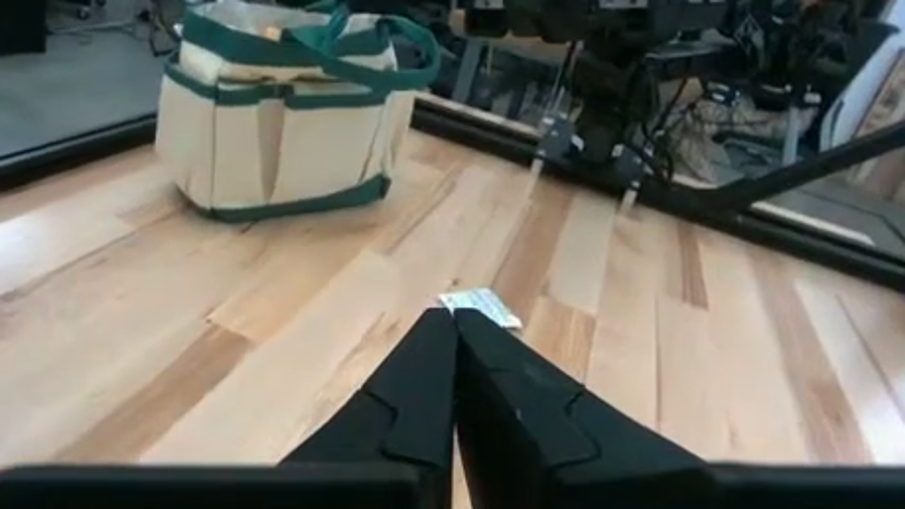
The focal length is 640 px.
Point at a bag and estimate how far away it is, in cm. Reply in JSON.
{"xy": [284, 87], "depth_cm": 43.8}
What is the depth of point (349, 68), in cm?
45.3
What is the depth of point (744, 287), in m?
0.606
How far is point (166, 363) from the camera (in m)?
0.334
